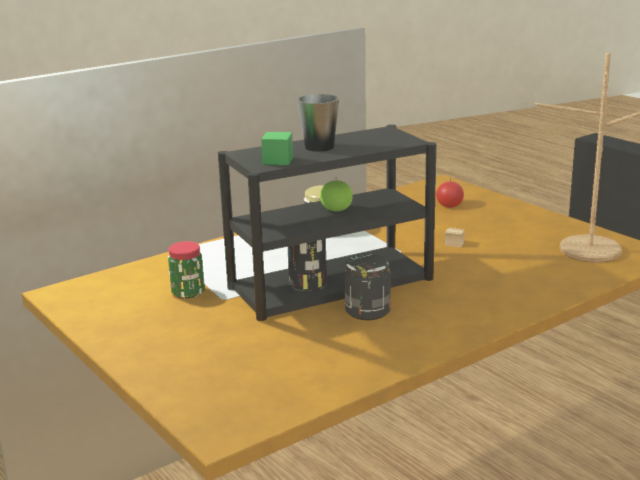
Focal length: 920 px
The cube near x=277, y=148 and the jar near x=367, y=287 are 0.3 meters apart.
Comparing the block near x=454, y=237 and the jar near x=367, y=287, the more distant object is the block.
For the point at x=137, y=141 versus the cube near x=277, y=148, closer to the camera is the cube near x=277, y=148.
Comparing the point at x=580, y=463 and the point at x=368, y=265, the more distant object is the point at x=580, y=463.
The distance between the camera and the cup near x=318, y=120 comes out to 1.7 meters.
